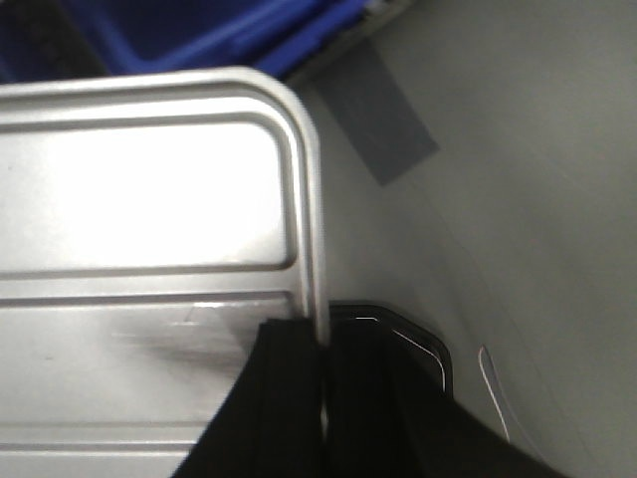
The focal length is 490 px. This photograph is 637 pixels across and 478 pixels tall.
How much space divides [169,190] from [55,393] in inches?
2.53

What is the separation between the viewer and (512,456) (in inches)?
2.49

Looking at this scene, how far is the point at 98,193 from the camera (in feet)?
0.385

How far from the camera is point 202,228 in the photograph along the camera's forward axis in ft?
0.387

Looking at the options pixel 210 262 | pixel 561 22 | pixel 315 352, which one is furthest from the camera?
pixel 561 22

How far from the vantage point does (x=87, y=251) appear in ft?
0.392

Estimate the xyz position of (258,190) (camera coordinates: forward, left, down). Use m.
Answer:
(0.115, 0.014, -0.007)

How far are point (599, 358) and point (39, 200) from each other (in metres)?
1.095

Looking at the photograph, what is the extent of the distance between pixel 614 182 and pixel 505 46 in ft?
1.112

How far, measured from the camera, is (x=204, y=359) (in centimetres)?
12.5

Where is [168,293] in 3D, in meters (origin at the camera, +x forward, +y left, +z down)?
(0.121, 0.036, 0.017)

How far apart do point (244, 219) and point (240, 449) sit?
58mm

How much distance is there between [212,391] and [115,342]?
0.091 feet

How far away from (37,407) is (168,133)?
0.083 metres

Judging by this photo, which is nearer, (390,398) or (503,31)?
(390,398)

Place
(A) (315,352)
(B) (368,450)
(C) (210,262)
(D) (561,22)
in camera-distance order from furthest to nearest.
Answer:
(D) (561,22) > (C) (210,262) > (A) (315,352) > (B) (368,450)

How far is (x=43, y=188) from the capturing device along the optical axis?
11.7 centimetres

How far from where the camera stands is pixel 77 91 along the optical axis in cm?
10.7

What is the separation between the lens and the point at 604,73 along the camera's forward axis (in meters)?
0.938

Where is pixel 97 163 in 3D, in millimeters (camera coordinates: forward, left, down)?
(116, 51, -14)

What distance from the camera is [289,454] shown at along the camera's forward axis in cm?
7.0

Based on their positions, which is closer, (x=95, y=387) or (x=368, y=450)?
(x=368, y=450)

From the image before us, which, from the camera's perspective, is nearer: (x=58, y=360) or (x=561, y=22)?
(x=58, y=360)
